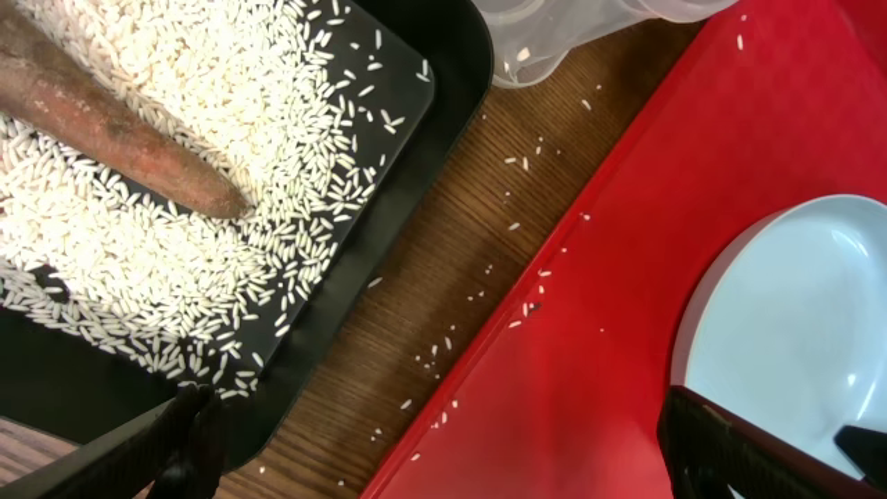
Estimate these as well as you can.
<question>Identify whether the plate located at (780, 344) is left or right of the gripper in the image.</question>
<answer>Right!</answer>
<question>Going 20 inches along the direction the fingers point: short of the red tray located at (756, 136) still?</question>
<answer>No</answer>
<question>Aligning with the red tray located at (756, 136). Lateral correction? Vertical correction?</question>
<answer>The offset is 6.6 inches right and 0.9 inches up.</answer>
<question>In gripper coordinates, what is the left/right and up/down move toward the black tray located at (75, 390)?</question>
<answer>The alignment correction needed for the black tray located at (75, 390) in the gripper's frame is 5.0 inches left and 1.5 inches down.</answer>
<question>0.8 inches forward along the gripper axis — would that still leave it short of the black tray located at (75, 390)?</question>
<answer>Yes</answer>
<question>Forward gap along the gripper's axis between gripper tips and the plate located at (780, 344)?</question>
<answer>5.7 inches ahead.</answer>
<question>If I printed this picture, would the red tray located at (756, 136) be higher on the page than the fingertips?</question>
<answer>Yes.</answer>
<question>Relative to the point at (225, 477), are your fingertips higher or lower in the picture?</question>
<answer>The fingertips are higher in the picture.</answer>
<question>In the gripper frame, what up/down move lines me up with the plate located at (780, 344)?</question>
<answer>The up/down move of the end effector in its own frame that lines it up with the plate located at (780, 344) is 3.7 inches down.</answer>
